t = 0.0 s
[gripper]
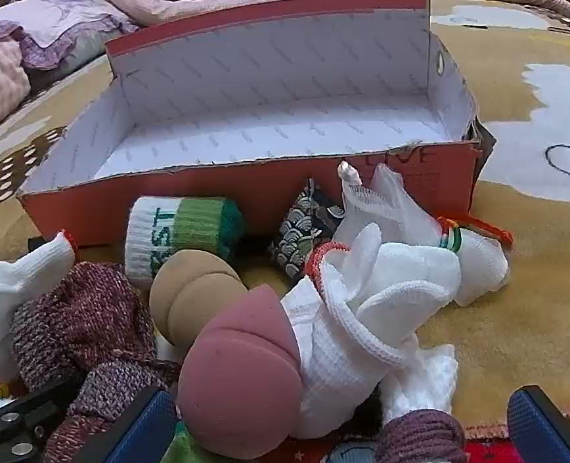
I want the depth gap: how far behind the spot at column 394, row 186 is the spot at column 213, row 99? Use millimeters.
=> Around 186 millimeters.
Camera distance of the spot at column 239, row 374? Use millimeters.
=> Around 108 millimeters.
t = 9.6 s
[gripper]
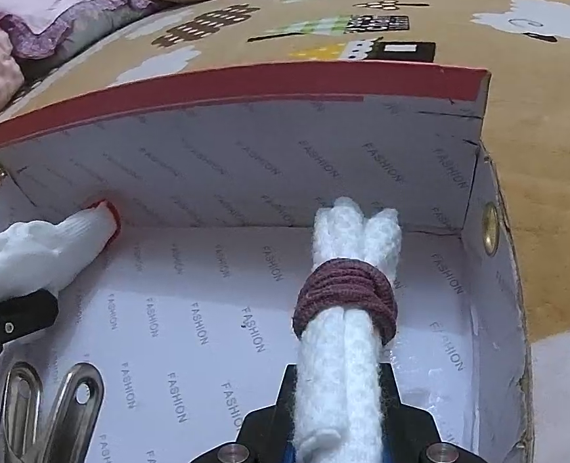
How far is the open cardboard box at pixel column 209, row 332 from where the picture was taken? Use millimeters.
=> Around 171 millimeters.
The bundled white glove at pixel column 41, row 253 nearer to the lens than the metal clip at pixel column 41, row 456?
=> Nope.
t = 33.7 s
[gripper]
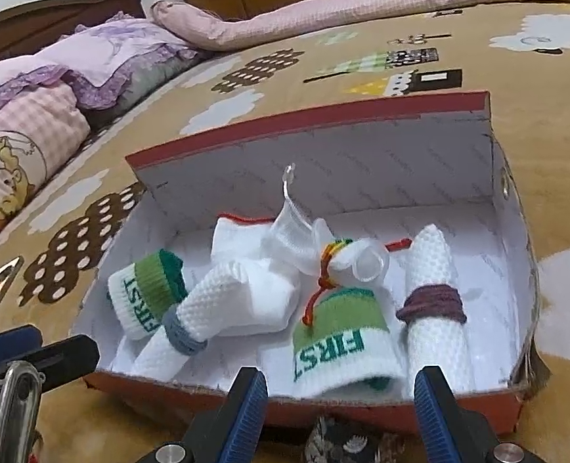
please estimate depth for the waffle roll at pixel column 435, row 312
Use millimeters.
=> Around 180 millimeters.
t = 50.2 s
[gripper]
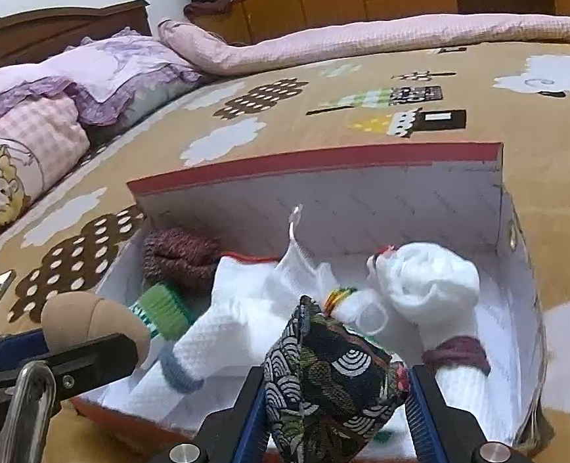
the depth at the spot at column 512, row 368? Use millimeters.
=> Around 181 millimeters.
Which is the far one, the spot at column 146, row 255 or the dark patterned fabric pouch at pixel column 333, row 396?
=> The spot at column 146, row 255.
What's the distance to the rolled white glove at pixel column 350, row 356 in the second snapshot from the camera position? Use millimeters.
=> Around 92 millimeters.
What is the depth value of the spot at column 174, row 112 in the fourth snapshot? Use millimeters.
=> Around 1088 millimeters.
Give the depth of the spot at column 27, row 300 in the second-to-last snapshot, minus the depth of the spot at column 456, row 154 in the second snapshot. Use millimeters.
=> 285 millimeters.
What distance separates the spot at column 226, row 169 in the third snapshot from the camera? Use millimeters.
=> Around 299 millimeters.
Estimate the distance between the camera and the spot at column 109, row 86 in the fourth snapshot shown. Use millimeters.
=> Around 1037 millimeters.
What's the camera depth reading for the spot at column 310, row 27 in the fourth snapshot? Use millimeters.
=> Around 2264 millimeters.
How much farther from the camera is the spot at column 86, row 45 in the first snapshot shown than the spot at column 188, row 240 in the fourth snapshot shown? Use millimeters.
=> 735 millimeters.
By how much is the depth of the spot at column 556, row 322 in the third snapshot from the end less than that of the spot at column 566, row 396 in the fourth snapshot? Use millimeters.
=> 23 millimeters.
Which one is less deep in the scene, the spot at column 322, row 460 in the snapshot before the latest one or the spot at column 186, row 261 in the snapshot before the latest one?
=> The spot at column 322, row 460 in the snapshot before the latest one.
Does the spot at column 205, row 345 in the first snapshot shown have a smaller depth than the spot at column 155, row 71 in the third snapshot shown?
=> Yep.
